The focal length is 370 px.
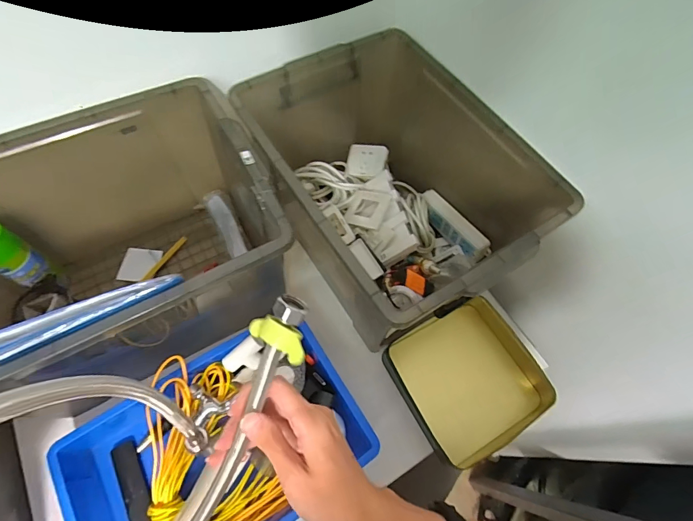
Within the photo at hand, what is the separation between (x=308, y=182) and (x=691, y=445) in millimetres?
821

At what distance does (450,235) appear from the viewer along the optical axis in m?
0.801

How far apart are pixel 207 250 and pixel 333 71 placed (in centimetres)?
44.6

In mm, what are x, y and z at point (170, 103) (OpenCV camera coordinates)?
(-298, -264, 629)

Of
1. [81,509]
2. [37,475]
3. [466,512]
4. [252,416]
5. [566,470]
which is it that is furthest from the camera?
[466,512]

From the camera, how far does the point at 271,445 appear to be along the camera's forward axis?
11.20 inches

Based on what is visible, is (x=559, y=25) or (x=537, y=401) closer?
(x=559, y=25)

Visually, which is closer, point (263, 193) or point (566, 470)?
point (263, 193)

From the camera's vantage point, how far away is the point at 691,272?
0.488 metres

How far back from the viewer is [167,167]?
740 millimetres

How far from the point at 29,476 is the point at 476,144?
3.165 ft

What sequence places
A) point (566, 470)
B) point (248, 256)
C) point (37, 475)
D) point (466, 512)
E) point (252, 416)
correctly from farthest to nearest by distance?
point (466, 512) > point (566, 470) > point (37, 475) > point (248, 256) > point (252, 416)

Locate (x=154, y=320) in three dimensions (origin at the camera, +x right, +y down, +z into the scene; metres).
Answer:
(-0.344, 0.107, 0.666)

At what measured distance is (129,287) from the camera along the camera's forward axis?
1.471ft

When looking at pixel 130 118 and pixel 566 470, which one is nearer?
pixel 130 118

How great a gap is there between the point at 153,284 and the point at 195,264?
350 mm

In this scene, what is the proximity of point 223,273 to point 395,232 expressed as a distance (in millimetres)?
384

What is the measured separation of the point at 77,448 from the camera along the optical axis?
594mm

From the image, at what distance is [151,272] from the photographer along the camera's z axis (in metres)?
0.776

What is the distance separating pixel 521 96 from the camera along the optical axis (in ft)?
1.991

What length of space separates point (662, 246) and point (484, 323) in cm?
33.6

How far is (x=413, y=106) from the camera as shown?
0.778 metres

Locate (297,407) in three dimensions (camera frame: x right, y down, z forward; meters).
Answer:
(-0.038, 0.113, 0.288)
